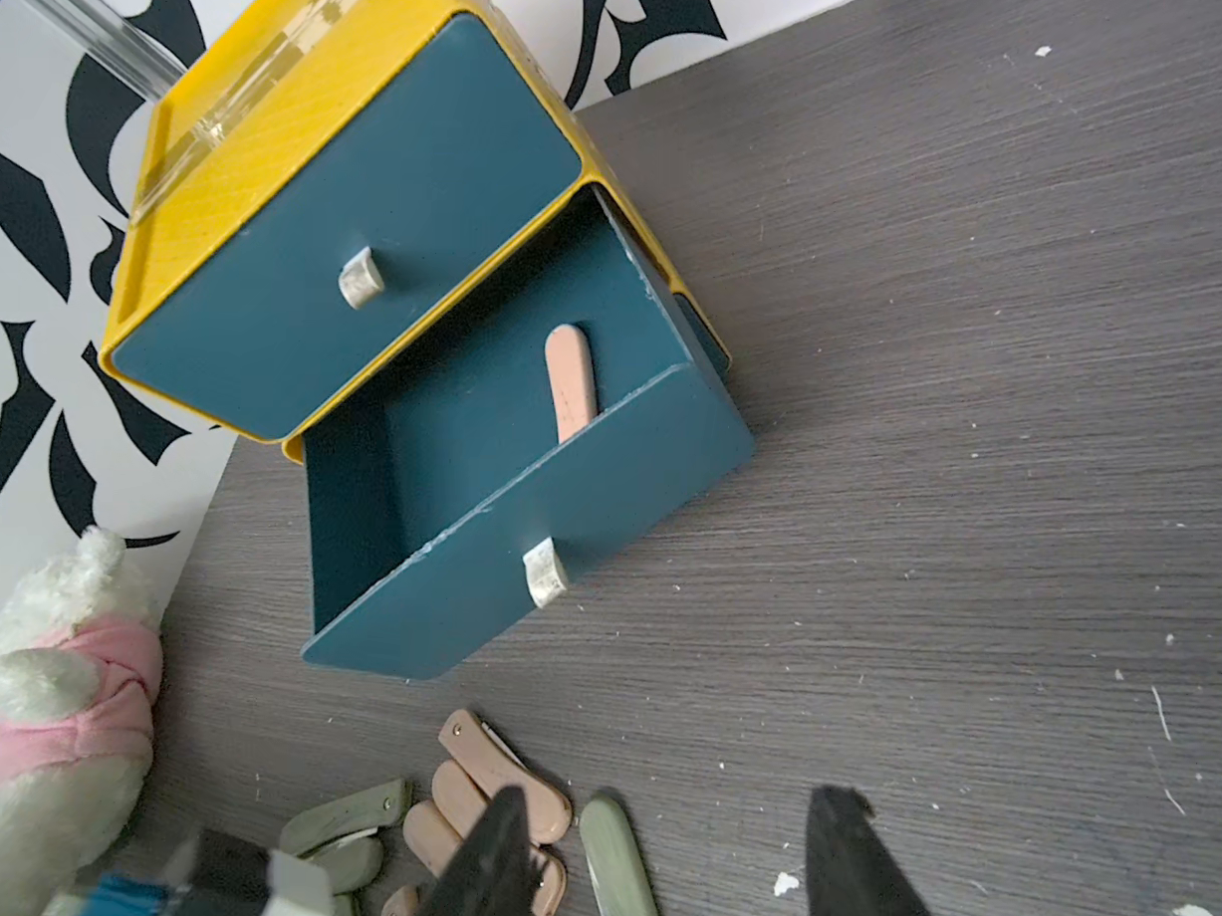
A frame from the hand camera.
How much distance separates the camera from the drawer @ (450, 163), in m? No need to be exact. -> 0.24 m
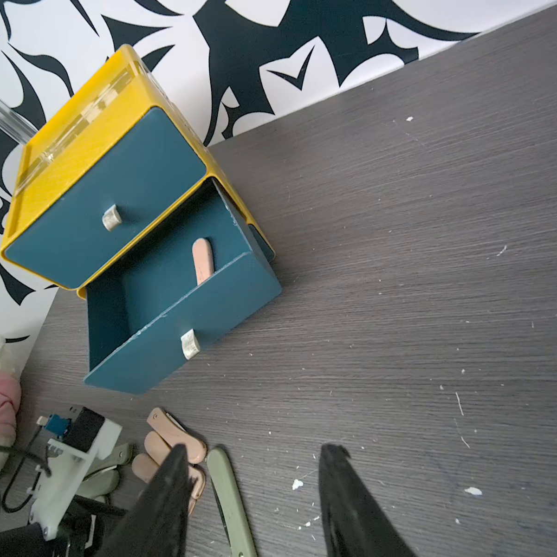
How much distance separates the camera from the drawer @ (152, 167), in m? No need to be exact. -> 0.27 m
